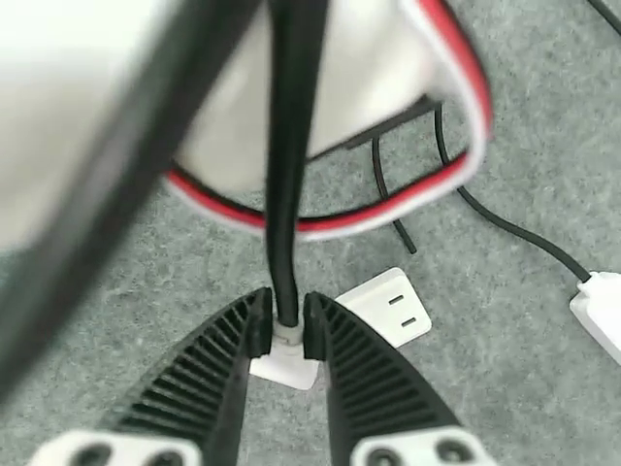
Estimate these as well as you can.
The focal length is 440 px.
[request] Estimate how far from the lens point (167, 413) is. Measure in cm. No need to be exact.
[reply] About 8 centimeters from the camera.
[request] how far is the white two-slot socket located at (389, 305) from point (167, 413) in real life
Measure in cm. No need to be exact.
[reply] I'd say 15 centimeters.
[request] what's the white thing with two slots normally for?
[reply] Plugging in electrical devices
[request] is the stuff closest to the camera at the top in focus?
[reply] No, it's blurry
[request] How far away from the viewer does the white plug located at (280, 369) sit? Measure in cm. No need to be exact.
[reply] Somewhere near 13 centimeters.
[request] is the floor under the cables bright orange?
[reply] No, it's grey
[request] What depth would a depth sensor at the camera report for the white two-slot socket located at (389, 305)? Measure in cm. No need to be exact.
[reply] Somewhere near 22 centimeters.
